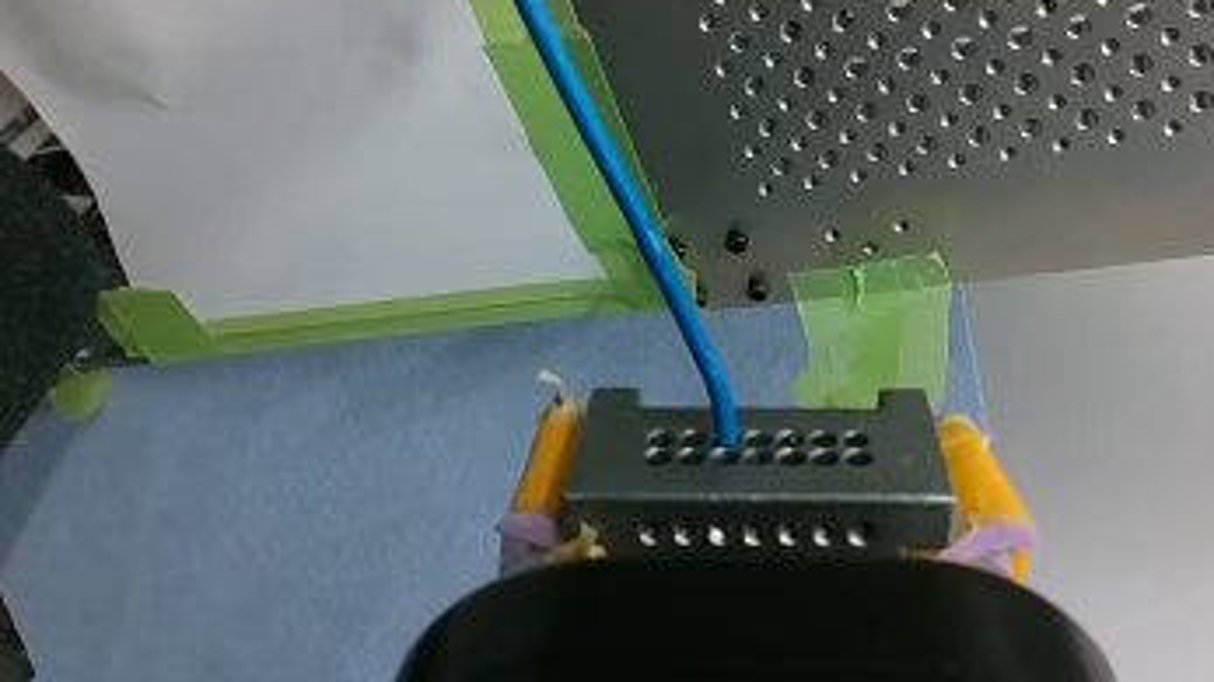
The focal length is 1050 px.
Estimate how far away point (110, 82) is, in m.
0.48
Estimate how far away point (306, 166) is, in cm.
48.3
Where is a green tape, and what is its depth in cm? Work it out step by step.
Position in the image: (879, 306)
Edges: (806, 332), (946, 332)
Size in the image = 946 - 806 = 140 px
Actual size ≈ 6.8 cm
Distance from the camera = focal length × actual size / size in the image = 1050 × 6.8 / 140 = 51.0 cm
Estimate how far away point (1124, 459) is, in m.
0.70
